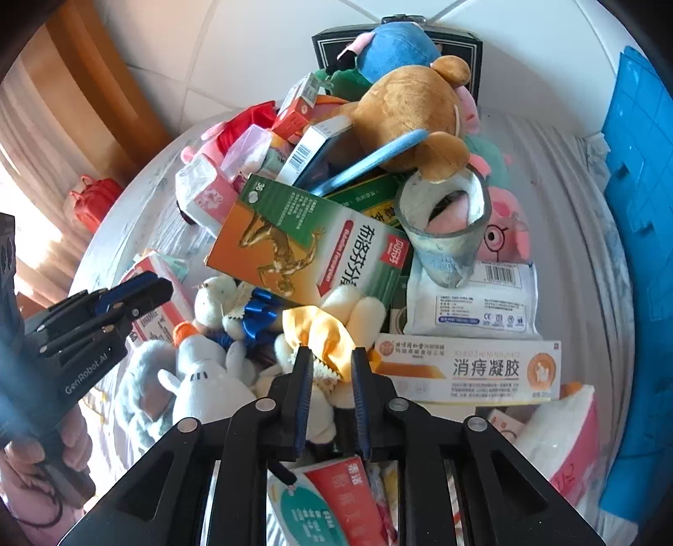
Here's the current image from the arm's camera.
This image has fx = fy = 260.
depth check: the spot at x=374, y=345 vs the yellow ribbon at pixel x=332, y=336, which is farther the spot at x=374, y=345
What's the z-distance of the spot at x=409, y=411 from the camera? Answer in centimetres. 7.4 centimetres
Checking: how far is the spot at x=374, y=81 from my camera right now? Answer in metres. 0.247 metres
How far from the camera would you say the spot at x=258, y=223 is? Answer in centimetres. 20.3 centimetres
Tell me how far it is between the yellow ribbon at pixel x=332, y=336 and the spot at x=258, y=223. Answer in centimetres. 11.0 centimetres
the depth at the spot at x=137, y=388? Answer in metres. 0.189 metres
